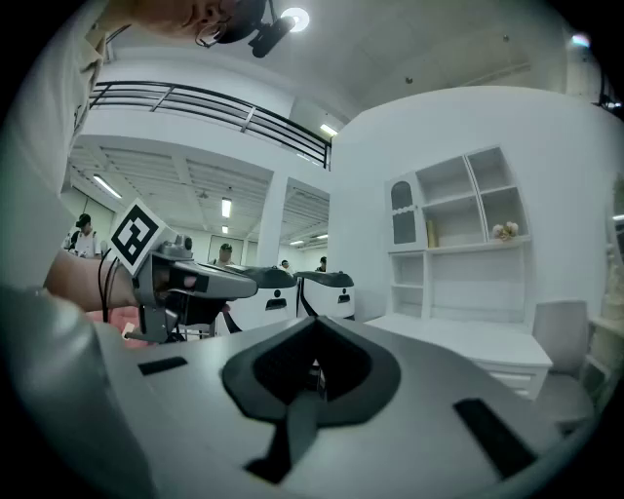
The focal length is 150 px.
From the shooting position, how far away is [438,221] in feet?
3.051

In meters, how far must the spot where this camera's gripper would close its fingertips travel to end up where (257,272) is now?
0.872

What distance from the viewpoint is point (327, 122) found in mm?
2846

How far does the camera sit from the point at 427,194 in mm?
1008

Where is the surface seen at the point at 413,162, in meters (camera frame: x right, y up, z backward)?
(0.932, 0.814, -1.120)

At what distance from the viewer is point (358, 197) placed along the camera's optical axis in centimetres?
167.2

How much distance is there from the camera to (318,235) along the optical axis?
439.5cm

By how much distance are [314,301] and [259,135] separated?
7.365 feet

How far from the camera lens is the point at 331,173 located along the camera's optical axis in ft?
7.172

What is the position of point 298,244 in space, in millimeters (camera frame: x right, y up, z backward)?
(-563, 136, -4970)

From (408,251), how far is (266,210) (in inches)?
57.01

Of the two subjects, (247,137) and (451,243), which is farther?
(247,137)

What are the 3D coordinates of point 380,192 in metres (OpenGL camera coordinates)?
(0.689, 0.587, -1.420)

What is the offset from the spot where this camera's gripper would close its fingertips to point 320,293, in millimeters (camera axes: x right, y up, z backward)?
(47, -319, -1056)

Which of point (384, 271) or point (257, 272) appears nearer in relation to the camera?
point (257, 272)

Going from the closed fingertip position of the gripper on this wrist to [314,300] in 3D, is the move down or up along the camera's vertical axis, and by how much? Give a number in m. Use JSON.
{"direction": "down", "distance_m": 0.371}

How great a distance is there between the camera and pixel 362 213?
1.594 meters

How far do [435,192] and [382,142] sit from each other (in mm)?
944

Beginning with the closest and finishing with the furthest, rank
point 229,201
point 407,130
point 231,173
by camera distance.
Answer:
point 407,130 < point 231,173 < point 229,201

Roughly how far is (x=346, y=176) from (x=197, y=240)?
5319mm

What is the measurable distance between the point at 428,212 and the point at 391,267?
496 millimetres

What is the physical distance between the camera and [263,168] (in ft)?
5.125

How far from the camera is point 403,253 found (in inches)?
38.05

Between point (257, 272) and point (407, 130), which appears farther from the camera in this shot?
point (407, 130)

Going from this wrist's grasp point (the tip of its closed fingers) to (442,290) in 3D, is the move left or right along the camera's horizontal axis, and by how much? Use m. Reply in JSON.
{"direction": "right", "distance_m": 0.935}

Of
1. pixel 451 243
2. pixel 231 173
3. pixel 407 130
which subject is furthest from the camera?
pixel 231 173

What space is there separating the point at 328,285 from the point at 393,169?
4.361ft
